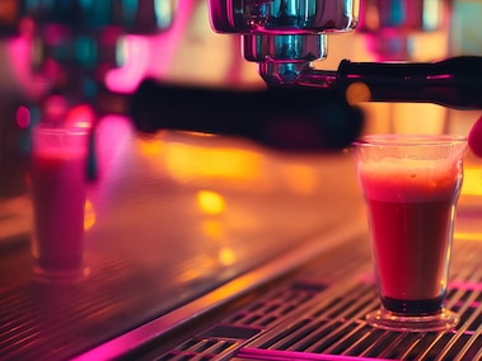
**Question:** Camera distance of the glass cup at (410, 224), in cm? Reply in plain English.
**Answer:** The z-distance from the camera to the glass cup at (410, 224) is 78.7 cm.

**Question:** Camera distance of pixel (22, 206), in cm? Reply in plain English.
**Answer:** The z-distance from the camera to pixel (22, 206) is 80.0 cm.

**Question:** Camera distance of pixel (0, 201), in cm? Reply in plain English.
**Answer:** The z-distance from the camera to pixel (0, 201) is 78.9 cm.

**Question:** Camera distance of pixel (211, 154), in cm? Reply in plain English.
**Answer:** The z-distance from the camera to pixel (211, 154) is 97.7 cm.

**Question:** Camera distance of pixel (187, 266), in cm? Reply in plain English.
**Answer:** The z-distance from the camera to pixel (187, 266) is 89.2 cm.

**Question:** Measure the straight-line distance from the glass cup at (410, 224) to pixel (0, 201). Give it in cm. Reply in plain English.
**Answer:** The straight-line distance between the glass cup at (410, 224) and pixel (0, 201) is 21.5 cm.

